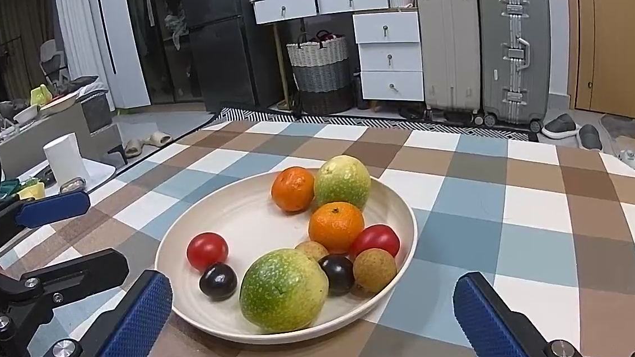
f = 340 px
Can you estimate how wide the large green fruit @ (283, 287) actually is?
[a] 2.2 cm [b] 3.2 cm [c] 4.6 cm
[c] 4.6 cm
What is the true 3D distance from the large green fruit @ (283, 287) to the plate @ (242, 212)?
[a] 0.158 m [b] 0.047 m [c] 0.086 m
[a] 0.158 m
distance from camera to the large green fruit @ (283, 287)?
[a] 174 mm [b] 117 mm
[a] 174 mm
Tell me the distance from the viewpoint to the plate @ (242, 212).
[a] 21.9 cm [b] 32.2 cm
[b] 32.2 cm
